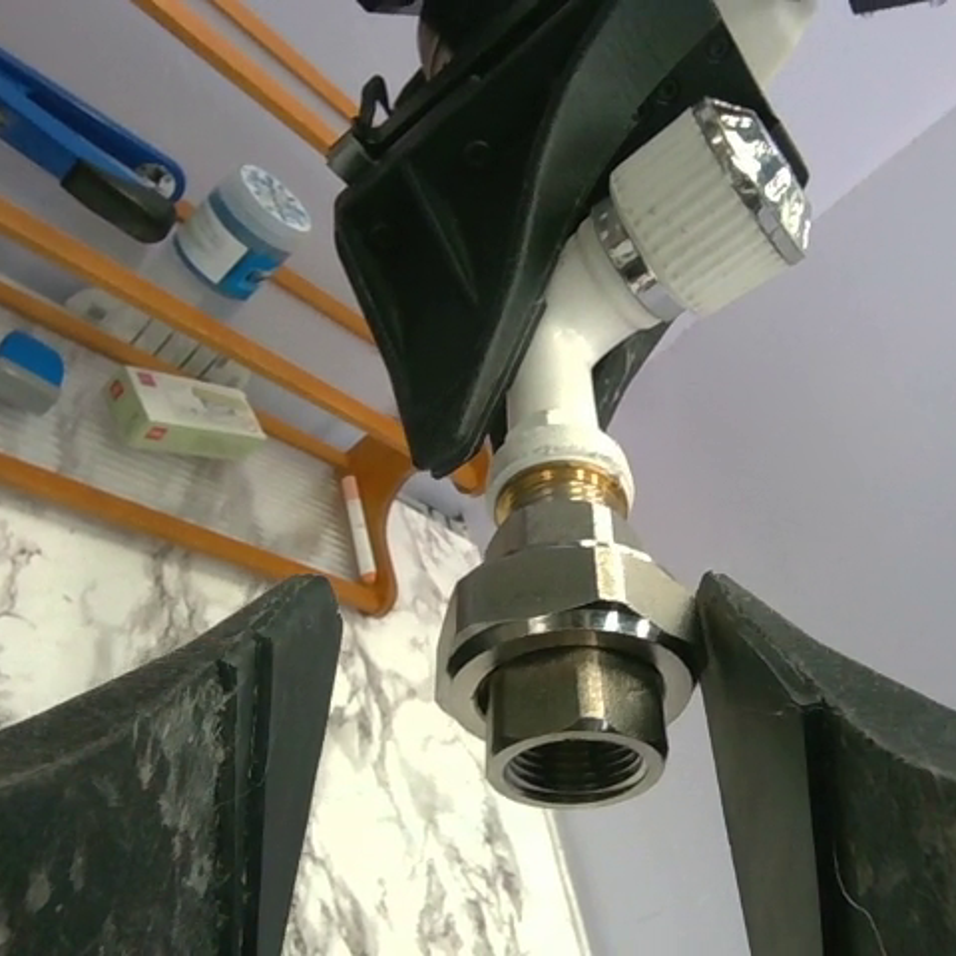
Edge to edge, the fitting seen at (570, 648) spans 3.9 cm.
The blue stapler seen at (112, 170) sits 52.2 cm from the camera.
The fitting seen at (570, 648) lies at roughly 12.2 cm from the camera.
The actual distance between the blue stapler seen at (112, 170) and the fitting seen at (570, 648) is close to 52.6 cm.
